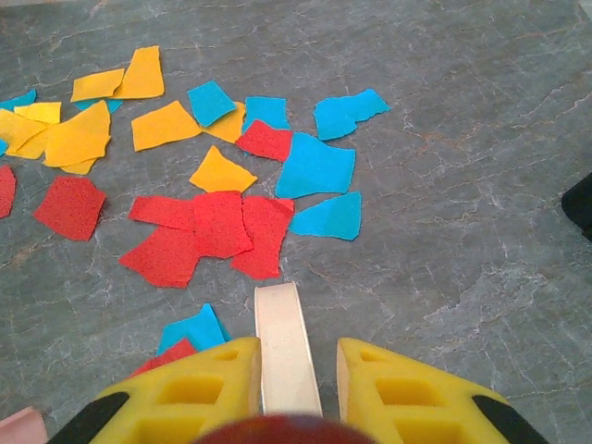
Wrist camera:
| camera range to the cream flat sweeping stick seen at (285, 343) | 15.7 cm |
| estimated depth of point (403, 172) | 31.1 cm |
| farther one between point (75, 413) and point (223, 199) | point (223, 199) |
| point (489, 406) vs point (419, 326) farther | point (419, 326) |
| camera range to point (473, 232) | 28.3 cm |
| measured depth of point (278, 249) | 28.3 cm |
